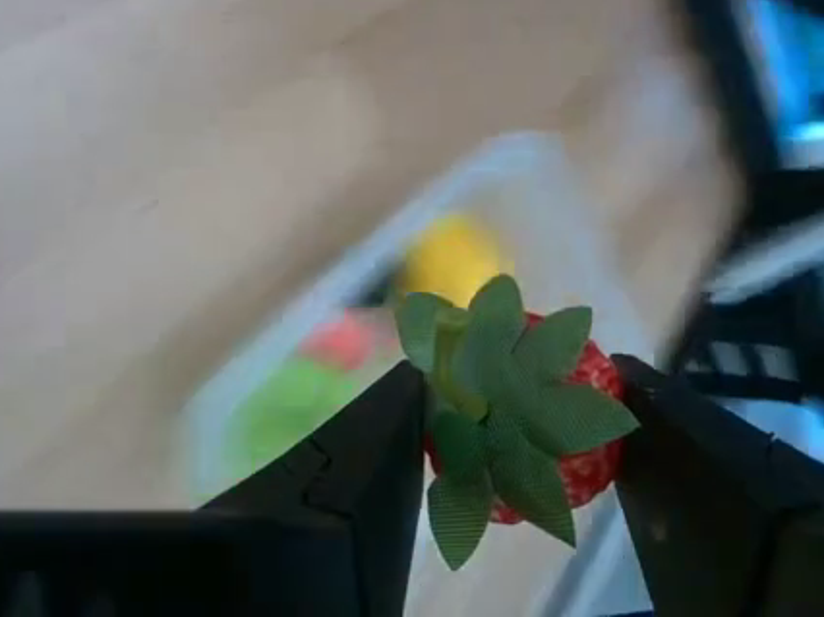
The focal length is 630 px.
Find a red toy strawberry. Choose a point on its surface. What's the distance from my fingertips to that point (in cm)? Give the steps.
Where the fingertips would meet: at (501, 384), depth ≈ 11.0 cm
Red toy strawberry: at (534, 420), depth ≈ 8.7 cm
Ahead = object depth - fingertip depth = 8.7 - 11.0 = -2.3 cm
Right of the fingertips ≈ 0.3 cm
Down from the fingertips ≈ 0.1 cm
Straight-line distance = √(ahead² + right² + down²) = √((-2.3)² + 0.3² + 0.1²) = 2.3 cm
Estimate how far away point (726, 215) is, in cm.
50.4
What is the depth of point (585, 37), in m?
0.375
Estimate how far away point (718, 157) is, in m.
0.499
